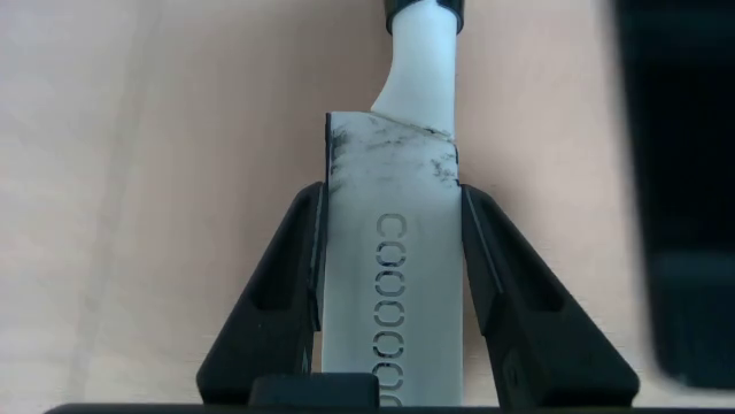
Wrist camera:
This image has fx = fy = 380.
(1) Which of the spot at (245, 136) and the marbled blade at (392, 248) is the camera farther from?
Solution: spot at (245, 136)
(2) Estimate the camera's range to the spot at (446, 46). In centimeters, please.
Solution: 13.6
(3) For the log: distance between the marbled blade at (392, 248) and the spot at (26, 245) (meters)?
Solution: 0.160
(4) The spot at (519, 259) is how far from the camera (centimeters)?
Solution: 9.8
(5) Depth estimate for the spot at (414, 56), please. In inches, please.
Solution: 5.2
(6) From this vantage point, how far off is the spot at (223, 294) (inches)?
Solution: 6.0
